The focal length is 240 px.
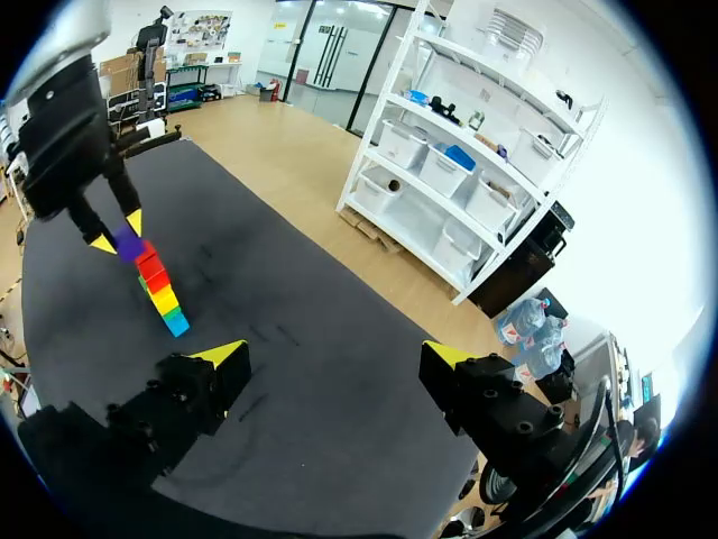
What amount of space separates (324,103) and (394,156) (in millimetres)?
2322

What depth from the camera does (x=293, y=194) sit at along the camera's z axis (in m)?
1.704

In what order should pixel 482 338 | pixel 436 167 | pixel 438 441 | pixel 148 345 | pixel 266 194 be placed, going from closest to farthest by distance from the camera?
pixel 148 345
pixel 438 441
pixel 436 167
pixel 482 338
pixel 266 194

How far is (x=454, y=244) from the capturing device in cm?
133.7

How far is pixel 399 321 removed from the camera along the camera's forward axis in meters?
0.422

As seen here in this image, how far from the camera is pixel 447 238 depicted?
136.4cm

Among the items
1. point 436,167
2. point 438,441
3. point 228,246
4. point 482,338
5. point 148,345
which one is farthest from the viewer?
point 482,338

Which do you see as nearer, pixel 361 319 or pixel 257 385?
pixel 257 385

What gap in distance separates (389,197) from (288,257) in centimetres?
118.6

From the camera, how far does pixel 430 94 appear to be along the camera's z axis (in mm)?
1288

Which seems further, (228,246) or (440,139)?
(440,139)

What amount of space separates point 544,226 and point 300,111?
3390mm

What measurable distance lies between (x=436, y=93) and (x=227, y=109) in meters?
2.635

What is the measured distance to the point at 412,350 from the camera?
0.389 metres

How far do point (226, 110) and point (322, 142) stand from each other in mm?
1437

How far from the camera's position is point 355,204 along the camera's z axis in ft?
5.398

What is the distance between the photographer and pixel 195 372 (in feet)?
0.210

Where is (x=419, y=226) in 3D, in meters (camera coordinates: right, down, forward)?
(0.549, -0.258, 1.666)

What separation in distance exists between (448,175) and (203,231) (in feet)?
3.985

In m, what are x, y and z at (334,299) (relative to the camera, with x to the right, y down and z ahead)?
(-0.016, 0.066, 0.413)

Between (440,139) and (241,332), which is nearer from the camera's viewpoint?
(241,332)

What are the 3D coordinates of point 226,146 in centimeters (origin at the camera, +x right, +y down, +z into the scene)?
(-111.4, -108.9, 185.9)

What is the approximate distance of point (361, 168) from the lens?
1525mm
